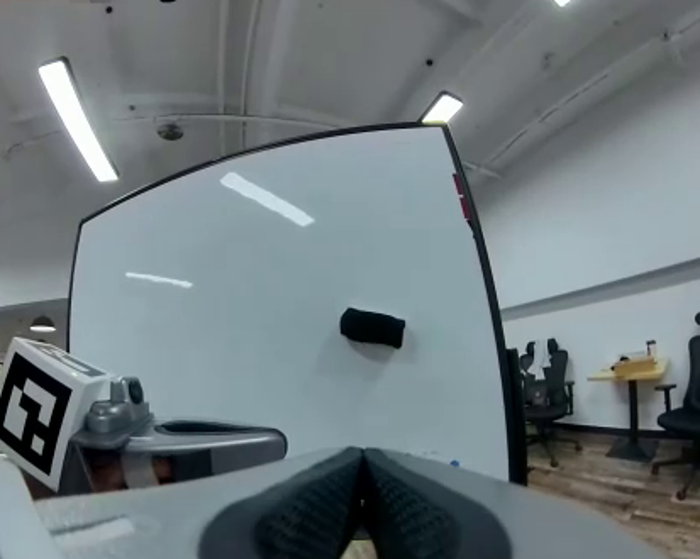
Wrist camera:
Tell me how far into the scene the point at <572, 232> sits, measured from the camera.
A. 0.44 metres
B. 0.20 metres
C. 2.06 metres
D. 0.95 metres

C. 2.06 metres

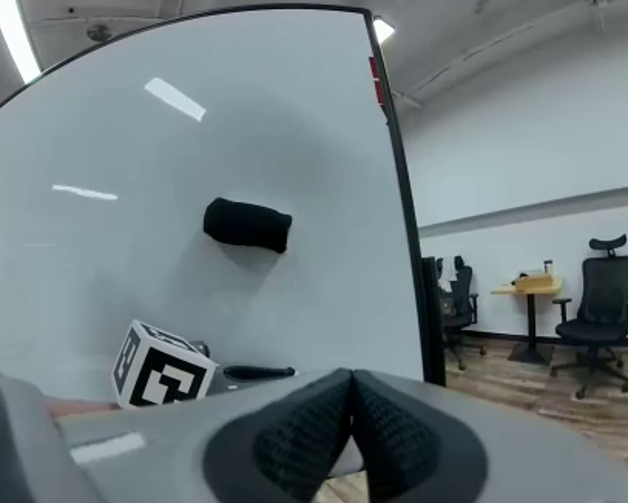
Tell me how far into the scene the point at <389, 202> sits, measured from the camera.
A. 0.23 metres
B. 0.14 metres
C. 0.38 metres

C. 0.38 metres

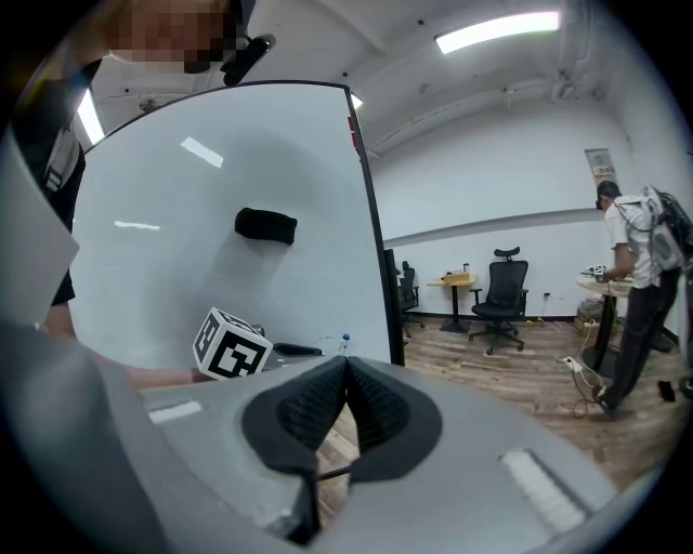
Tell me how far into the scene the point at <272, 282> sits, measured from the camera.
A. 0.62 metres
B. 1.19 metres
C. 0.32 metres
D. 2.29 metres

C. 0.32 metres

